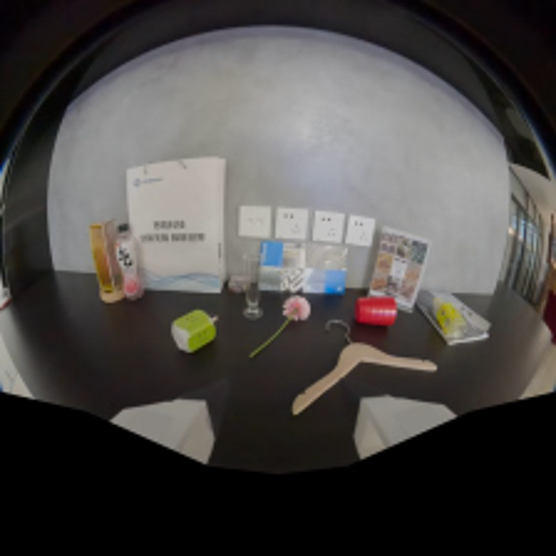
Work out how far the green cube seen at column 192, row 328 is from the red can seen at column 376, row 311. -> 15.1 inches
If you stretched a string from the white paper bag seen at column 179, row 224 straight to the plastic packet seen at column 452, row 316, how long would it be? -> 28.5 inches
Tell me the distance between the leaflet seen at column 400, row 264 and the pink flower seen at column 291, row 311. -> 13.2 inches
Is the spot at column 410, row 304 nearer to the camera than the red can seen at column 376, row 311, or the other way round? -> the red can seen at column 376, row 311
